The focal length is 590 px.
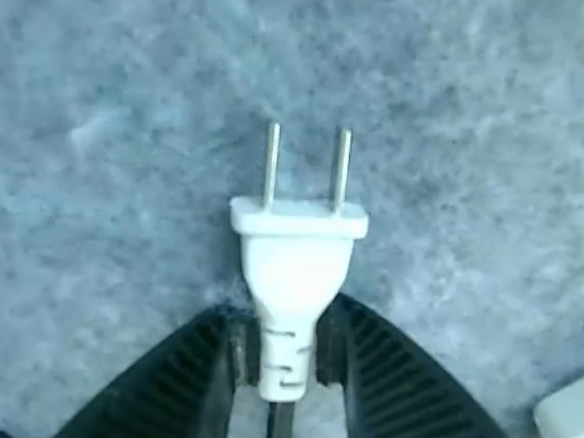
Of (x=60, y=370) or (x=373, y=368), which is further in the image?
(x=60, y=370)

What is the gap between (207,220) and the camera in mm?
123

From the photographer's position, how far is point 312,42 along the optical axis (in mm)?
112

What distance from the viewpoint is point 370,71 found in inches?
4.47

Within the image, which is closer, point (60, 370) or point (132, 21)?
point (132, 21)

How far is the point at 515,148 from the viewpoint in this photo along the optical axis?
0.389 ft

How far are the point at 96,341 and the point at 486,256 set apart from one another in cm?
8.7

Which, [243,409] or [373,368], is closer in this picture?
[373,368]

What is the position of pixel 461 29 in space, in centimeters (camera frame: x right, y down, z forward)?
(3.3, -3.6, 11.1)

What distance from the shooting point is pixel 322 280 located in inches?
4.45

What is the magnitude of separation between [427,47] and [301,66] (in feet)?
0.08

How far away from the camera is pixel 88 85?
11.4 centimetres

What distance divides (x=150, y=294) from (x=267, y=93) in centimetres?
5.0

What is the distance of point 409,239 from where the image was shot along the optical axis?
12.4cm

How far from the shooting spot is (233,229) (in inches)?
4.87

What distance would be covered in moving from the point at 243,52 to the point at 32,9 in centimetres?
3.9

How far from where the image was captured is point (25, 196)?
4.75 inches

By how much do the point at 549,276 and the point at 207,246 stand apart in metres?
0.07

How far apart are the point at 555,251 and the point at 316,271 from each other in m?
0.05

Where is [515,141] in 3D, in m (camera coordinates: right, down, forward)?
(0.045, -0.016, 0.118)

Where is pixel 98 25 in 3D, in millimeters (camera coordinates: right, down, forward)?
(-36, -36, 111)
